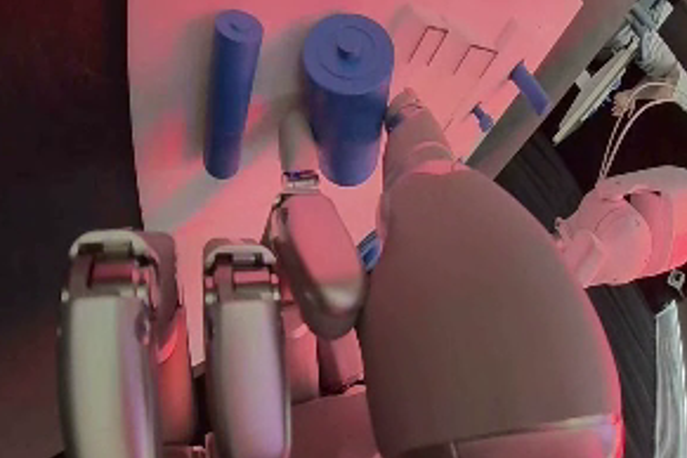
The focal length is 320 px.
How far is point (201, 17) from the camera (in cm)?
8.0
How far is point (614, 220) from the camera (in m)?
0.309
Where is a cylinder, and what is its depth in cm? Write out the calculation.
Location: (345, 60)
Opposite edges: (305, 100), (385, 100)
Apparent size = 385 − 305 = 80 px
Physical size ≈ 2.8 cm
Distance = focal length × physical size ÷ apparent size = 320 × 2.8 ÷ 80 = 11.2 cm
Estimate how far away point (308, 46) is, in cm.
10.3
